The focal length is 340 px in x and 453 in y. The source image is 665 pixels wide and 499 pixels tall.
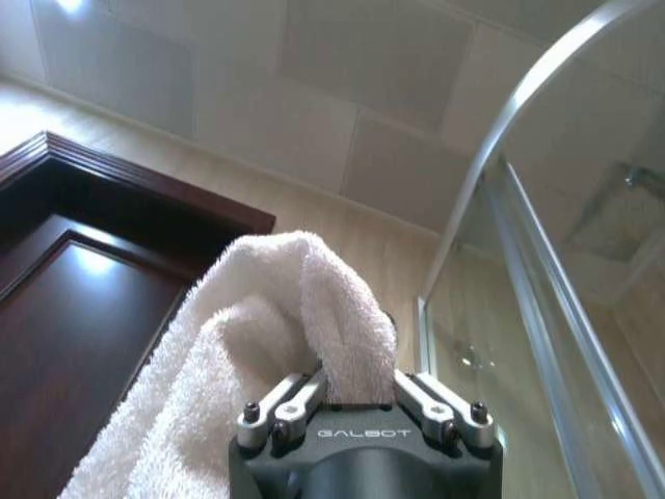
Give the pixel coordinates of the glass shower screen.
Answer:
(540,270)

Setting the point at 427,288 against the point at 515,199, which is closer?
the point at 515,199

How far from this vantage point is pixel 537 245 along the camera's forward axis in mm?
606

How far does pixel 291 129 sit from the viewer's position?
1268 mm

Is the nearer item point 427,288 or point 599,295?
point 427,288

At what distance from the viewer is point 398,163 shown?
4.141 ft

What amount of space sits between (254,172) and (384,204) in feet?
1.74

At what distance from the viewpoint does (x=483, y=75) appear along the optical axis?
1.09 meters

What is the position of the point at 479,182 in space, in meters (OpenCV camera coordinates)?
(0.370, -0.142, 0.870)

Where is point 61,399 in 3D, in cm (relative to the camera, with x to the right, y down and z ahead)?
(-64.9, 25.5, 79.2)

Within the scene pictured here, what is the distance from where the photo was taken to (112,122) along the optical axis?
4.379 feet

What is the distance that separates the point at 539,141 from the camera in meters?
1.13

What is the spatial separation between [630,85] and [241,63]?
1247mm

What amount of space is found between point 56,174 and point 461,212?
1.31 meters

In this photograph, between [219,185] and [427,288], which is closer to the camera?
[427,288]

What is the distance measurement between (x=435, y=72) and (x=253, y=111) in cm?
65.8

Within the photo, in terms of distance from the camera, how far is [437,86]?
1.12m

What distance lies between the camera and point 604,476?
39.4 cm
